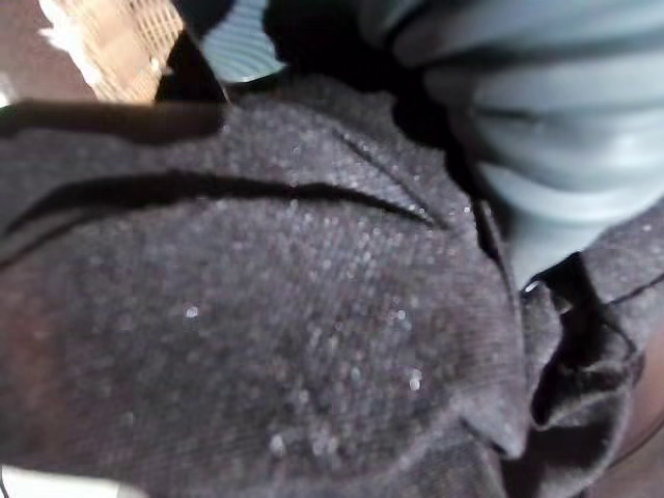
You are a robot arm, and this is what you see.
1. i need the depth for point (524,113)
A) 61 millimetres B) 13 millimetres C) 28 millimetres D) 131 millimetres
A) 61 millimetres
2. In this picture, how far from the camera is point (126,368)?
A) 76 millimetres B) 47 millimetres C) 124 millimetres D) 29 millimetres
B) 47 millimetres
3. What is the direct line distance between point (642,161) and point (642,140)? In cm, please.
0.4 centimetres
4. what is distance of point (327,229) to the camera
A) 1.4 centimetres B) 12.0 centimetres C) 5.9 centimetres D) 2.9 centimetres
C) 5.9 centimetres
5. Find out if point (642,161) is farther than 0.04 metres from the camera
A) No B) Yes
B) Yes
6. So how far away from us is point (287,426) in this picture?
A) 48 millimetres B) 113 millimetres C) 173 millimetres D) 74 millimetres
A) 48 millimetres
